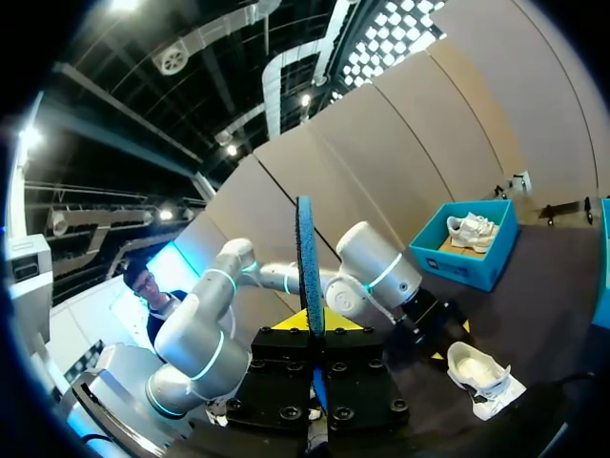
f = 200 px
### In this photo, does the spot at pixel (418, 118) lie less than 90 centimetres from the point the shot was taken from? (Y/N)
N

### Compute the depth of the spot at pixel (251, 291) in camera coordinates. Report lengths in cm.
It's 194.3 centimetres away.

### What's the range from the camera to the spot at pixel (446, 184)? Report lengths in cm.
182.2 centimetres, roughly.

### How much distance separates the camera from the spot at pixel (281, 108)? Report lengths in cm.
Roughly 519.4 centimetres.

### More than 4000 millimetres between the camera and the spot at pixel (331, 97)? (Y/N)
Y

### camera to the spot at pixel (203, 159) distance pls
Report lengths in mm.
Close to 5153 millimetres.

